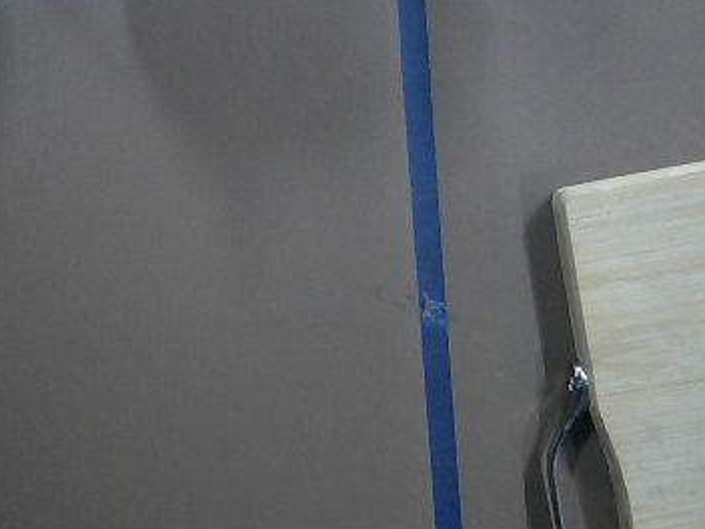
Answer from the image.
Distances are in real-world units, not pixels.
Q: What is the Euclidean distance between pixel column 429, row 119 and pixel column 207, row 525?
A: 16.6 cm
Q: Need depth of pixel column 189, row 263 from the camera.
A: 32.8 cm
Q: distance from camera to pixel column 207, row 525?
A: 33.7 cm
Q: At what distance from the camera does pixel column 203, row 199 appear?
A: 32.6 cm
